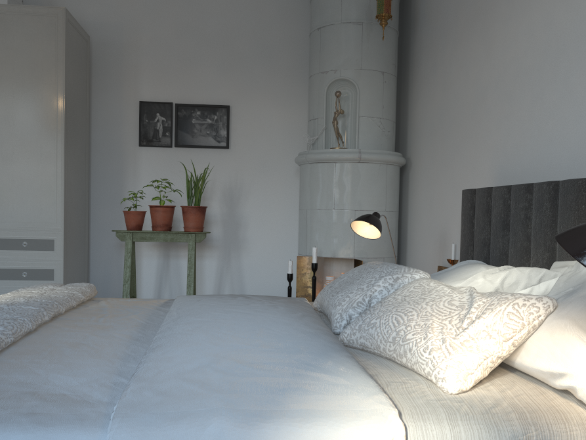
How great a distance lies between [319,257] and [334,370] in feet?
8.57

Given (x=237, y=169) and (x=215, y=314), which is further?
(x=237, y=169)

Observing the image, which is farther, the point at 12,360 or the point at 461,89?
the point at 461,89

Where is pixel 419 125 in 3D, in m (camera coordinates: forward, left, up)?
(3.95, -0.85, 0.63)

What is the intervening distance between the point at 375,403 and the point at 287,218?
11.3ft

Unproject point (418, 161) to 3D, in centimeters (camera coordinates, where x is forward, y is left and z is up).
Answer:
(394, -85, 39)

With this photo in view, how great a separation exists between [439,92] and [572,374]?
8.54ft

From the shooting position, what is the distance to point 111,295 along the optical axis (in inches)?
175

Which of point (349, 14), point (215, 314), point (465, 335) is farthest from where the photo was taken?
point (349, 14)

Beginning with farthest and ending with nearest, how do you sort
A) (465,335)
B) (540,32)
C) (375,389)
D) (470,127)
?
(470,127) > (540,32) > (465,335) > (375,389)

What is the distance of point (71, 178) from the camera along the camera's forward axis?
152 inches

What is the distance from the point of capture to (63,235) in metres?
3.68

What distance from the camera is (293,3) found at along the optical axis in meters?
4.55

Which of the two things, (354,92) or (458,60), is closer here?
(458,60)

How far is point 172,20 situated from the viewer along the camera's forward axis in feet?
14.6

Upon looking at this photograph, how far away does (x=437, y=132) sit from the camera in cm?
359

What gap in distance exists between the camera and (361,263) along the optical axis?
12.1ft

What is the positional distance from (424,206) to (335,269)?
0.77 metres

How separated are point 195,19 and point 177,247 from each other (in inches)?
69.0

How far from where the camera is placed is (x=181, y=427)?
3.44ft

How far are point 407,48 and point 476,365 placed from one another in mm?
3377

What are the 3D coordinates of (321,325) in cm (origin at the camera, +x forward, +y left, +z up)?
(174, -8, -32)

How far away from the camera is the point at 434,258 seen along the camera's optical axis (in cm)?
358
